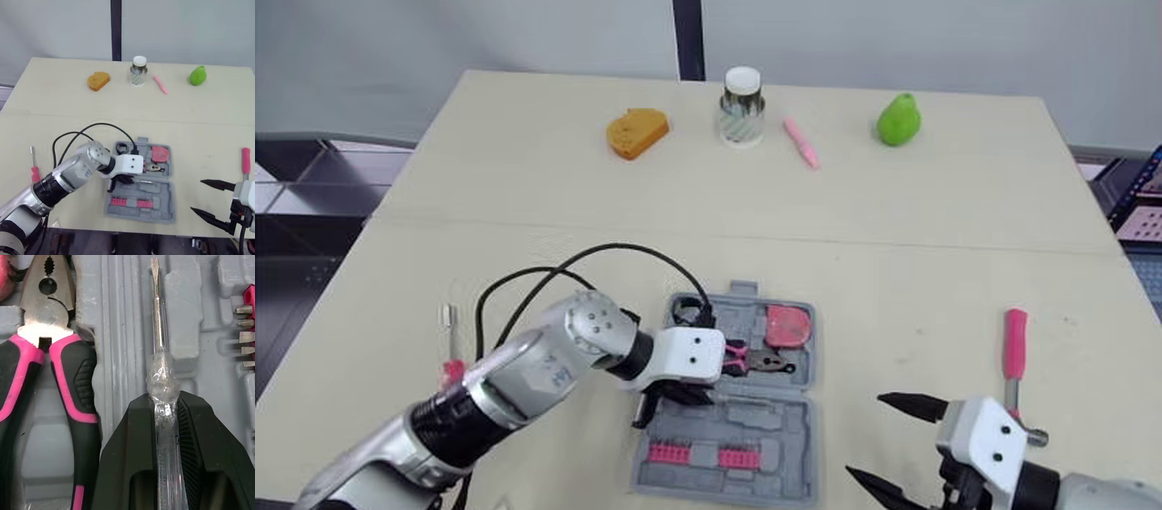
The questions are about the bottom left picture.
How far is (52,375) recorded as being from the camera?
0.122 m

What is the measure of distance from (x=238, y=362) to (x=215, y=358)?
0.51 inches

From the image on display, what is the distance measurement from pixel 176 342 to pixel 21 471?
0.321 ft

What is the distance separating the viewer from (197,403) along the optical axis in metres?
0.083

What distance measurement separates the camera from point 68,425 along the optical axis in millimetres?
115

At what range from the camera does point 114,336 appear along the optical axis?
115 mm

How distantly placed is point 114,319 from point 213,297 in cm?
5.6

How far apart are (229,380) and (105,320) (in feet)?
0.232

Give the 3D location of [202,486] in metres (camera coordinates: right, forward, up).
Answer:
(0.020, 0.060, -0.028)

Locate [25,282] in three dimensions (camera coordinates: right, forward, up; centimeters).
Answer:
(-5.2, 12.2, 5.2)

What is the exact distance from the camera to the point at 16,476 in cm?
11.5

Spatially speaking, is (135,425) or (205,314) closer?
(135,425)

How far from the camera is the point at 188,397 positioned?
0.091 metres

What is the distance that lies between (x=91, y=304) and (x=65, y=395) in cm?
4.9

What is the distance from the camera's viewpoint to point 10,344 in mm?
113

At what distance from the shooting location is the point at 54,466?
11.3cm

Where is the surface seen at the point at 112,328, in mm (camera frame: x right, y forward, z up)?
(-7, 116, 27)

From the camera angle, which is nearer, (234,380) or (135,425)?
(135,425)

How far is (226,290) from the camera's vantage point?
0.388 feet

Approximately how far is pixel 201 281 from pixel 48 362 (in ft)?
0.298
